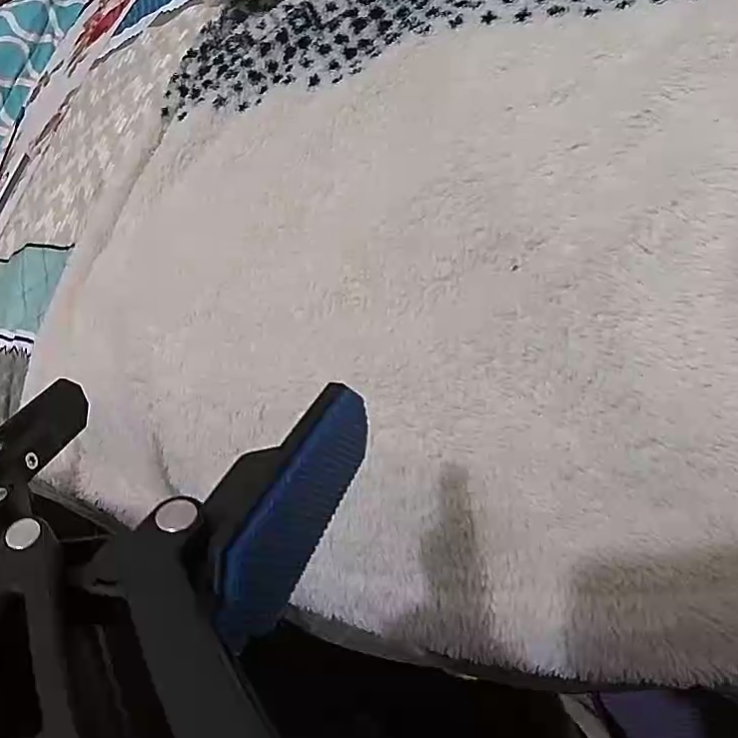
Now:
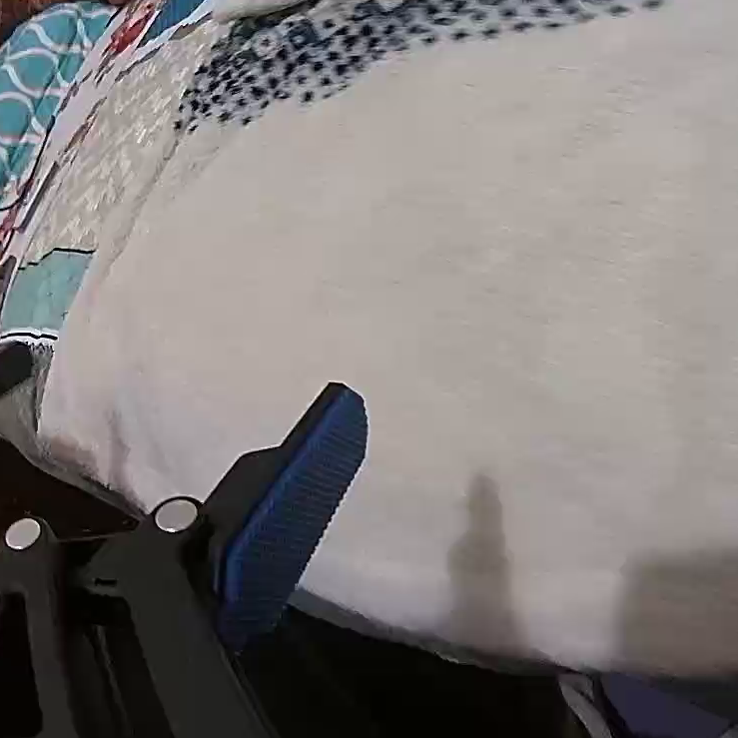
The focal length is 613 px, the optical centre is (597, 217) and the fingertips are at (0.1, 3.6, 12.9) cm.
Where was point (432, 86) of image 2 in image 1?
[457, 70]
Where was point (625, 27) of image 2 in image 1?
[668, 14]
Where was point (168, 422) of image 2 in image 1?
[158, 427]
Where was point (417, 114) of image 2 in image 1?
[441, 99]
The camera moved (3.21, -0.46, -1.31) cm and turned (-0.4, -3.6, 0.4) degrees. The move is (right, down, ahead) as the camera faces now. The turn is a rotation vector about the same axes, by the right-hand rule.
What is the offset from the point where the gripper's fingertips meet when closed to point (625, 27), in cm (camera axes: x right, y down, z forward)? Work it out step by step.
In image 1: (668, 14)
Lens distortion: small
Without the rotation = (668, 14) rotated by (0.4, 3.6, -0.4) degrees = (706, 7)
Disparity in x = 706 − 625 = 81 px
Pixels from centre = 706 − 597 = 109 px
Depth = (focal length × move right − pixels from centre × move ahead) ÷ disparity = (613 × 3.21 − 109 × (-1.31)) ÷ 81 = (1967.73 − (-142.79)) ÷ 81 = 2110.52 ÷ 81 = 26.1 cm
Right of the camera ≈ 1.2 cm
Down from the camera ≈ -8.3 cm
Offset = (right, down, depth) − fingertips = (1.2, -8.3, 26.1) − (0.1, 3.6, 12.9) = (1.1, -11.9, 13.2) cm
Between the fingers? no
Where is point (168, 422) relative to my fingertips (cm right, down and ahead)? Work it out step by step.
In image 1: (158, 427)
Lens distortion: too large to triangulate
Depth by eye ≈ 20.1 cm
Right of the camera ≈ -18.1 cm
Down from the camera ≈ 8.7 cm
Offset = (right, down, depth) − fingertips = (-18.1, 8.7, 20.1) − (0.1, 3.6, 12.9) = (-18.2, 5.1, 7.2) cm
Between the fingers? no
